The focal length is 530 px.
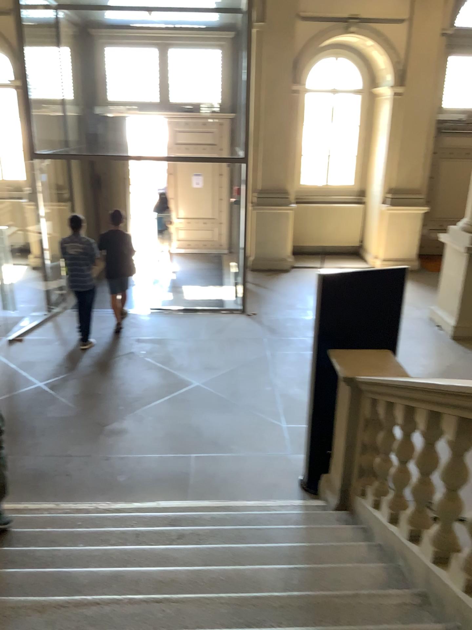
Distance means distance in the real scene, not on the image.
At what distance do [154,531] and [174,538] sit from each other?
0.20 m

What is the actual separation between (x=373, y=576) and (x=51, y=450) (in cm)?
324

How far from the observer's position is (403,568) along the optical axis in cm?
265

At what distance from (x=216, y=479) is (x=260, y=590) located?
1.97 metres

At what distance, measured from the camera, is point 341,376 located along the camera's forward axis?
3555 millimetres

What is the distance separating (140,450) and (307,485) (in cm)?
155

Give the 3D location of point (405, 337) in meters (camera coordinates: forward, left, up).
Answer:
(4.12, -1.34, -0.23)

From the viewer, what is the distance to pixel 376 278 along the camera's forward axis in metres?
3.88

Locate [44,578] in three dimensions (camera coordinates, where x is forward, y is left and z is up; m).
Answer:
(2.57, 0.93, -1.32)

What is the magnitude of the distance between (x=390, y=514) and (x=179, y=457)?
6.92 ft

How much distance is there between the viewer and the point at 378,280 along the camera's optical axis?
3.87 metres

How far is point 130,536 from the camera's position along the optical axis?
3.15 m

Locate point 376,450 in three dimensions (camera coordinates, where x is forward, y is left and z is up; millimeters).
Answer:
(3375, -906, -912)

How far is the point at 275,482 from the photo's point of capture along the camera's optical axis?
170 inches

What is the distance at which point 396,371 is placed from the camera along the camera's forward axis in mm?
3426

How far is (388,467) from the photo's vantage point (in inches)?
125

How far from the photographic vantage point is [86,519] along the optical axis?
344cm
